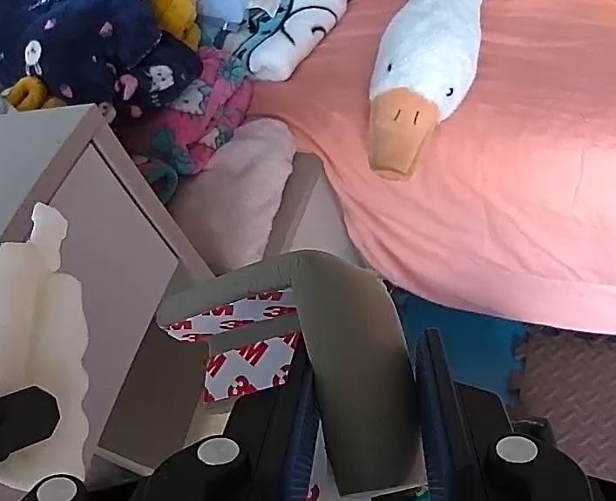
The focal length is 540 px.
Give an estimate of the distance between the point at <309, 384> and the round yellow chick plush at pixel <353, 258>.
I don't see a round yellow chick plush.
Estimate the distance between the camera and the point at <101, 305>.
394 mm
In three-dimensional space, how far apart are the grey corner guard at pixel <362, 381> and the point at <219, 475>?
39 mm
